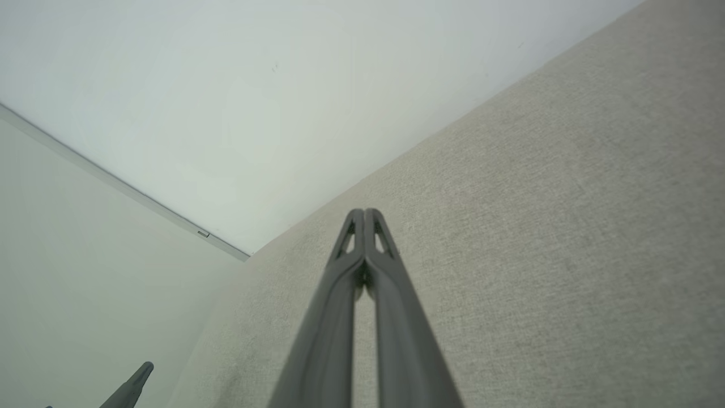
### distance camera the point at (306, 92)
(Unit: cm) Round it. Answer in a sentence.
Along the camera's viewing axis, the point at (306, 92) is 60 centimetres out.

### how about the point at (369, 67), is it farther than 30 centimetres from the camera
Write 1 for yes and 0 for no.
1

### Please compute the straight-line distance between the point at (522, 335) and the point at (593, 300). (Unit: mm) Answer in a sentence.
A straight line from the point at (522, 335) to the point at (593, 300) would be 47 millimetres long.

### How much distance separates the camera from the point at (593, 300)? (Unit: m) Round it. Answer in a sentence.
From the lens, the point at (593, 300) is about 0.16 metres away.

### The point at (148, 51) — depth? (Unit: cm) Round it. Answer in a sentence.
The point at (148, 51) has a depth from the camera of 59 centimetres.

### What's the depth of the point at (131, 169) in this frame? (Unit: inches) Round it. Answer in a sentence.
From where the picture was taken, the point at (131, 169) is about 33 inches away.

